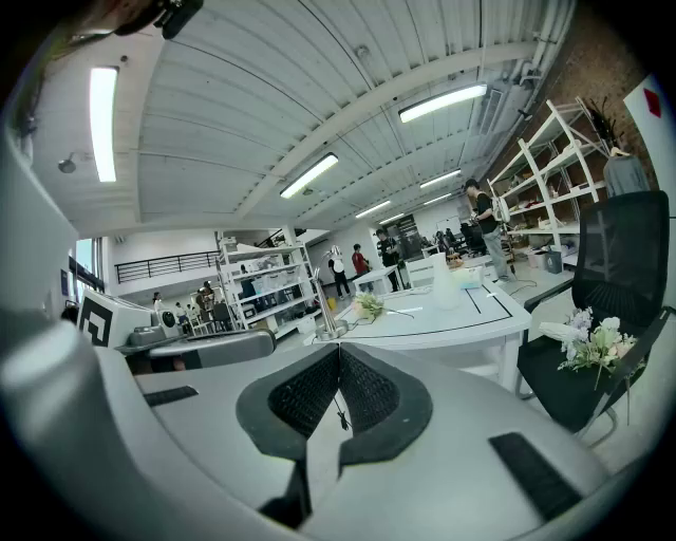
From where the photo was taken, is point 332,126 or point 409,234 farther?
point 409,234

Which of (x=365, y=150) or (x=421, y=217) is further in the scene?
(x=421, y=217)

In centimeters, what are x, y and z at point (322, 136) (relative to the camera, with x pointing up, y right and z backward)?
(169.0, -22.8, -179.3)

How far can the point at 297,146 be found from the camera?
194.7cm

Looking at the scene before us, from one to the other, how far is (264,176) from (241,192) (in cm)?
59.6

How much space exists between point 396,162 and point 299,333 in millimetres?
4265

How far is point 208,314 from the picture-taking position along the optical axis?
3464 millimetres

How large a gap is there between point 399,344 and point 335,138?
2730 mm

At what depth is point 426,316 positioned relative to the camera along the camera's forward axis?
52.9 cm

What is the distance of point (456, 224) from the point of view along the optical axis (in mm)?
4623

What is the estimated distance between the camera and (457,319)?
0.421 metres

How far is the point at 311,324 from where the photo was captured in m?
3.239

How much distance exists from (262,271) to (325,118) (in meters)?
2.750

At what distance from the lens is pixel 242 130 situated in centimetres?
137.3

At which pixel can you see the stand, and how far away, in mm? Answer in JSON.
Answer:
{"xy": [323, 312], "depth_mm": 662}

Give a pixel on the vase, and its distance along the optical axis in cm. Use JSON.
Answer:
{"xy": [445, 282], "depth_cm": 49.8}

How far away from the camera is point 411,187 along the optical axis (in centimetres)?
472.5

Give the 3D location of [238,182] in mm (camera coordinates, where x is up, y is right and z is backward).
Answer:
(1374, -1709, -2255)

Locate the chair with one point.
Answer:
(618, 254)

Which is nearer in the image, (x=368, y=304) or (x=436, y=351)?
(x=436, y=351)
